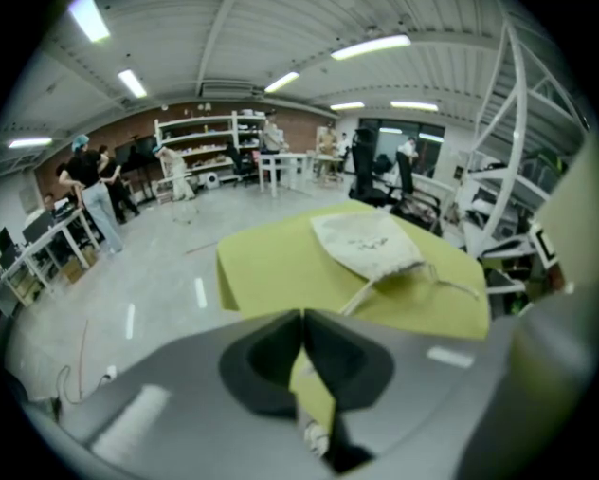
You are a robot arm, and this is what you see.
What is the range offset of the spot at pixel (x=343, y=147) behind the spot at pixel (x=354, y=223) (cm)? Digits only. 347
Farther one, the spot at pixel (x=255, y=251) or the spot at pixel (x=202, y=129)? spot at pixel (x=202, y=129)
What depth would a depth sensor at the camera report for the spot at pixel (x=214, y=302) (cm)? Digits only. 87
